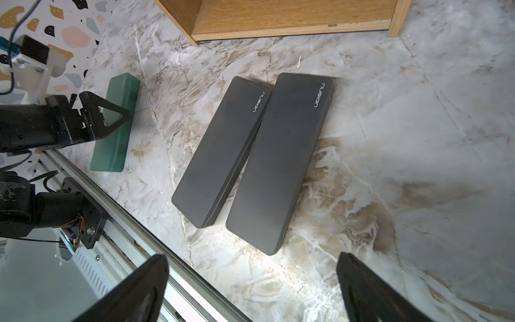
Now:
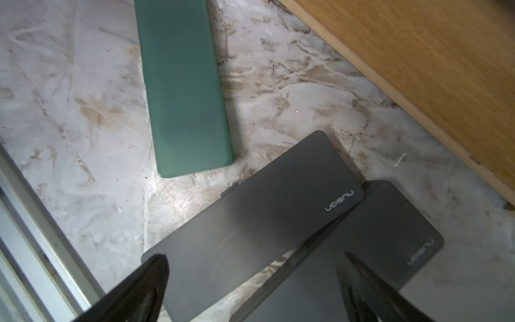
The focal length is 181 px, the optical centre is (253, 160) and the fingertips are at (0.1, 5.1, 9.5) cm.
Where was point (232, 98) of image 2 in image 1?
[196, 99]
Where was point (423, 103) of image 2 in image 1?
[286, 23]
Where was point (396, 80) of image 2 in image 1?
[266, 25]
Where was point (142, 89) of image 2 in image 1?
[156, 125]
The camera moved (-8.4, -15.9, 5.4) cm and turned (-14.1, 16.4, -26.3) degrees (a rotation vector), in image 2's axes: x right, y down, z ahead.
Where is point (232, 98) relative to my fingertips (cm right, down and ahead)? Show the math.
Same point in image 1: (196, 99)
Lens distortion: small
With the camera's turn undone = (196, 99) rotated by (14.1, -16.4, 26.3) degrees = (176, -7)
Shift in y = -7 - 98 = -105 px
Pixels from centre = -7 - 160 = -167 px
Depth = (focal length * move down - pixels from centre * move ahead) / shift = (181 * (-15.9) - (-167) * 5.4) / (-105) = (-2877.9 - (-901.8)) / (-105) = -1976.1 / (-105) = 18.8 cm
Right of the camera ≈ -2.3 cm
Down from the camera ≈ -6.0 cm
Offset = (right, down, depth) - fingertips = (-2.3, -6.0, 18.8) - (0.1, 5.1, 9.5) = (-2.4, -11.1, 9.3) cm
Between the fingers? no
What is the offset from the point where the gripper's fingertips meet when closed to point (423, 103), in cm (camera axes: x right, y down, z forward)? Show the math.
Same point in image 1: (286, 23)
Lens distortion: small, but non-square pixels can throw off triangulation
Depth ≈ 15.9 cm
Right of the camera ≈ 15.0 cm
Down from the camera ≈ -4.6 cm
Offset = (right, down, depth) - fingertips = (15.0, -4.6, 15.9) - (0.1, 5.1, 9.5) = (14.9, -9.7, 6.4) cm
Between the fingers? no
